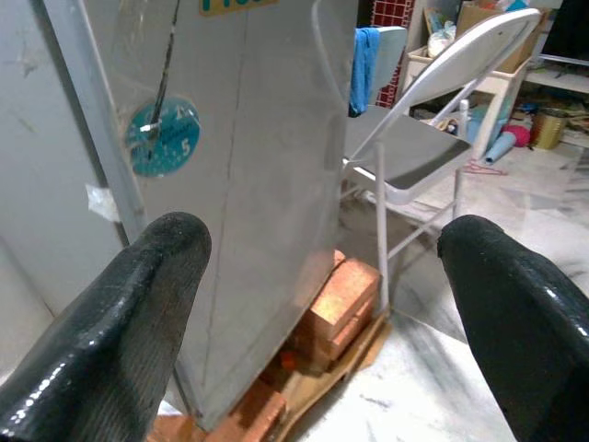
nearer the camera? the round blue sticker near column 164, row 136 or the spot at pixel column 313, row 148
The round blue sticker near column 164, row 136
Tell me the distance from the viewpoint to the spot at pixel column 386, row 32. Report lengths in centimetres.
108.8 cm
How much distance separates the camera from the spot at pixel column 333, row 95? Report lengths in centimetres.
59.1 cm
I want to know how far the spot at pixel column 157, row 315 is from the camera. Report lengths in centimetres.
7.0 cm
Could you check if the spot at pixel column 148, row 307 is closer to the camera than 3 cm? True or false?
False
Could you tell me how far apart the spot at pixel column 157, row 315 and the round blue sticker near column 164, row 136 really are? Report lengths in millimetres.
268 mm
